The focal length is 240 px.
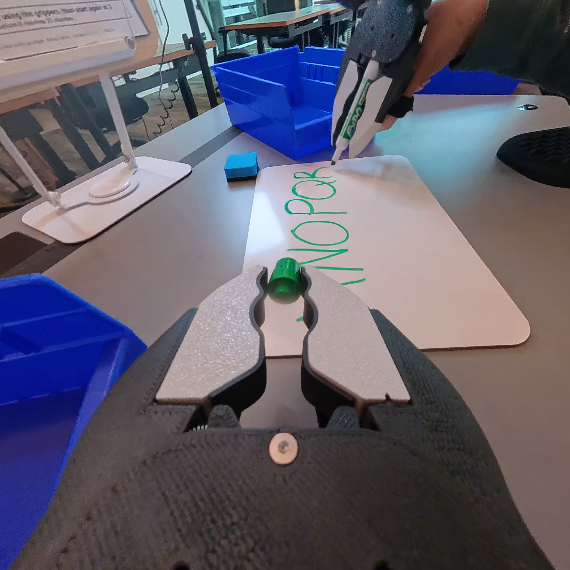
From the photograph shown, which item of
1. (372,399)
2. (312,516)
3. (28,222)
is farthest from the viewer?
(28,222)

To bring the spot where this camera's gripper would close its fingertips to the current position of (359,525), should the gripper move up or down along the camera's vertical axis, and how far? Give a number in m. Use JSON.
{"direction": "down", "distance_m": 0.049}

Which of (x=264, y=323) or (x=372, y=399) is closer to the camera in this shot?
(x=372, y=399)

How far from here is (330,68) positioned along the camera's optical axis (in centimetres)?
47.9

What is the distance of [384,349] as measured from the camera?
78mm

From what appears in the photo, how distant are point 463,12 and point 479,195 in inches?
7.21

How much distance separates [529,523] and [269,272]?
8.93 inches

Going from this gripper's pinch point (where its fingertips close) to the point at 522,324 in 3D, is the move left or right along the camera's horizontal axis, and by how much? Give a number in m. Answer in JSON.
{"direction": "right", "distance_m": 0.182}

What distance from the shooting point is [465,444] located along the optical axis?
2.15 inches

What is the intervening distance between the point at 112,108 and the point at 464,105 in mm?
644

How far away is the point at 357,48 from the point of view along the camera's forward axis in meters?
0.281

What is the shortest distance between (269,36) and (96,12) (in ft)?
12.536

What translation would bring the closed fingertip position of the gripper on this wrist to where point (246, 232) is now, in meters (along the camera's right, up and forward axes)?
(-0.046, 0.056, 0.147)

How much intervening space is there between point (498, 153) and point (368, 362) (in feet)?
1.445

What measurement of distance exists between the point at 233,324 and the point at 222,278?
0.167 m

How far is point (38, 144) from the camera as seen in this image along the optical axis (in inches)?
53.28

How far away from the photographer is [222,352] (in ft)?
0.249

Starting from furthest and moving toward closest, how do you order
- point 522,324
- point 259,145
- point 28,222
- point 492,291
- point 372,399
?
1. point 259,145
2. point 28,222
3. point 492,291
4. point 522,324
5. point 372,399

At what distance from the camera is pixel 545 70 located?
25.9 centimetres

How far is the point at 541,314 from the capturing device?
7.38 inches

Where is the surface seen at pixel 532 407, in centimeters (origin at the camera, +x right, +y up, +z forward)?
(15.5, -7.7, 14.9)

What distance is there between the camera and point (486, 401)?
6.06 inches

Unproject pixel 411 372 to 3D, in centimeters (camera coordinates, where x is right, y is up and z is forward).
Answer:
(3.7, -2.6, 7.0)

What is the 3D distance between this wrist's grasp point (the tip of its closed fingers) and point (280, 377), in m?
0.084

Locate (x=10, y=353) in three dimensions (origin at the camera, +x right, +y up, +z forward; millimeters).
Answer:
(-168, -42, 147)

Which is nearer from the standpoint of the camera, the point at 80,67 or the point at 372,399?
the point at 372,399

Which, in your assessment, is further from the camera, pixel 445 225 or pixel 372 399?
pixel 445 225
